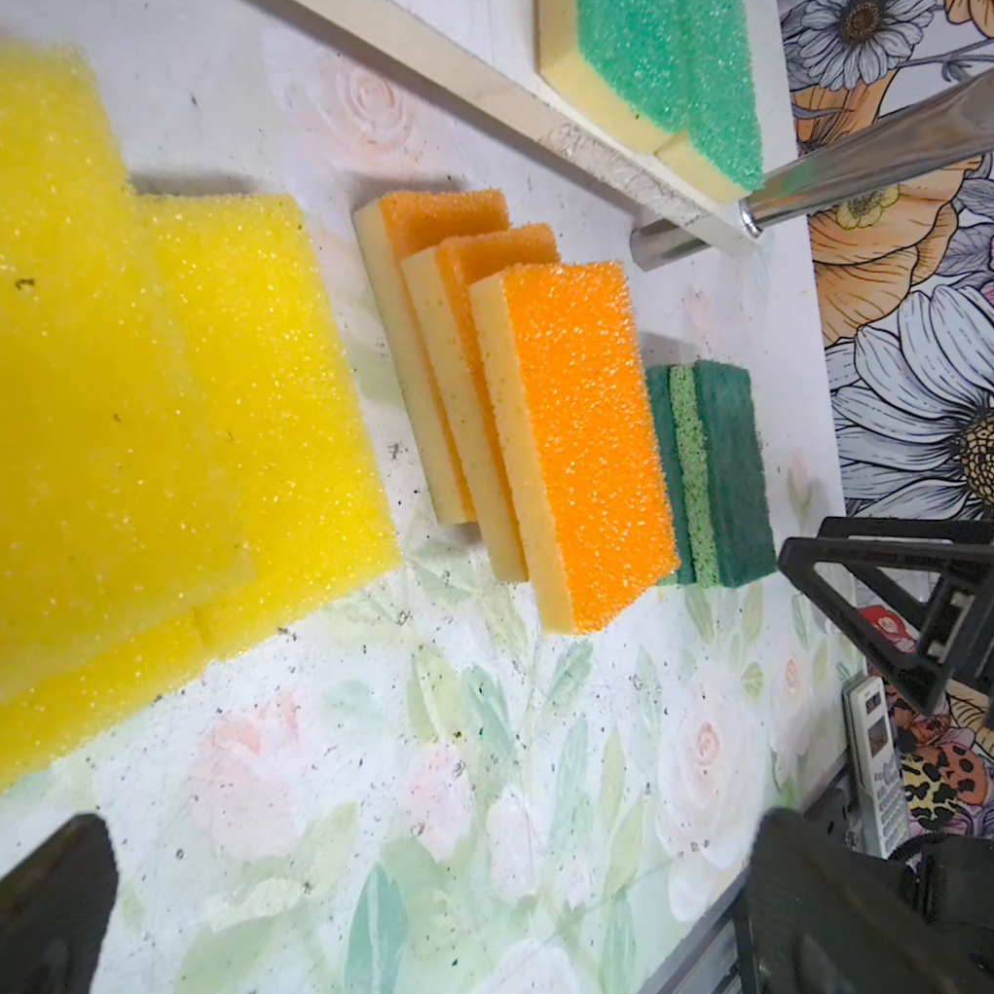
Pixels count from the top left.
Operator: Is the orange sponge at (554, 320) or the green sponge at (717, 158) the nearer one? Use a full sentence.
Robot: Between the orange sponge at (554, 320) and the green sponge at (717, 158), the one that comes first in depth is the orange sponge.
